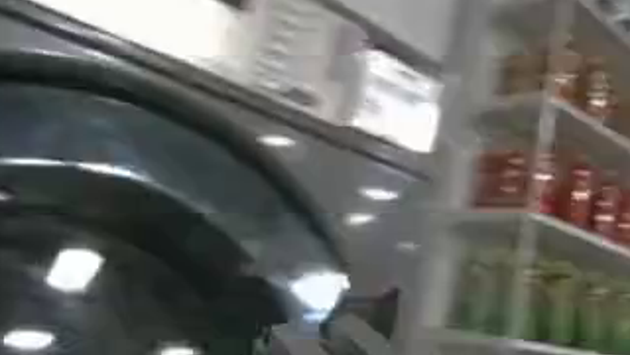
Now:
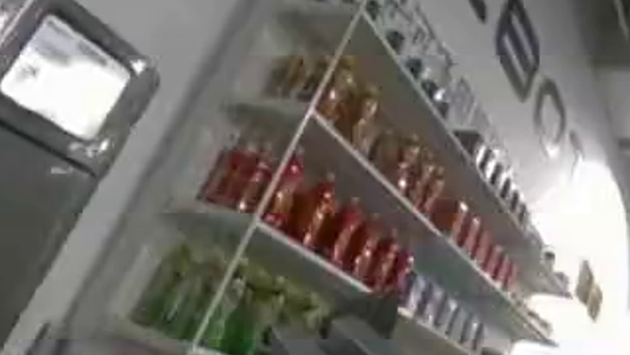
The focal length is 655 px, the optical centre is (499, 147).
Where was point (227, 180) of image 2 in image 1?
[487, 183]
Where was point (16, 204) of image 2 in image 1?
[390, 221]
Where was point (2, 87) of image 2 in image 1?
[356, 121]
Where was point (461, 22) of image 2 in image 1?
out of view
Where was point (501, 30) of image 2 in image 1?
out of view
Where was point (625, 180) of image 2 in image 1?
out of view
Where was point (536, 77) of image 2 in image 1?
out of view
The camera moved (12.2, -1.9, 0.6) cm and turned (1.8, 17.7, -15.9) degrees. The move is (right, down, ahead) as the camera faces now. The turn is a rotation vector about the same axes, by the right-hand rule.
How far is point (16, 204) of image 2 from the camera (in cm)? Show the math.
Same point in image 1: (390, 221)
Lens distortion: too large to triangulate
Depth by eye ~ 61.5 cm
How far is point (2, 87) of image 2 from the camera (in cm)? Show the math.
Same point in image 1: (356, 121)
Lens distortion: too large to triangulate
Depth by eye ~ 58.3 cm
